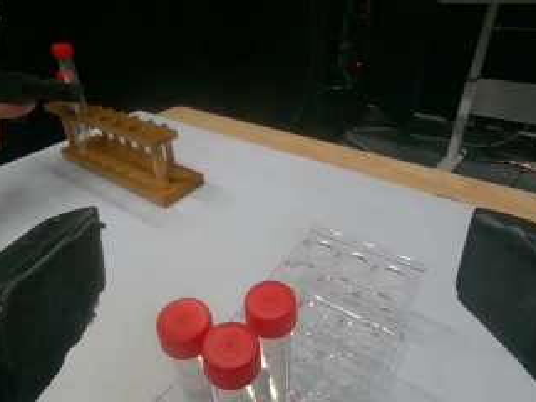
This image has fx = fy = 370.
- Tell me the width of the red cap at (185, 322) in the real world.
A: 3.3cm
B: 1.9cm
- B: 1.9cm
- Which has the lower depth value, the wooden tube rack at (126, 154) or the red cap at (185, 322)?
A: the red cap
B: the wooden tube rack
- A: the red cap
